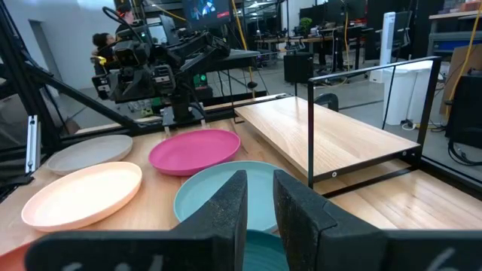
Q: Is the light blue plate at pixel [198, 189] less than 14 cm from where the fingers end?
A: No
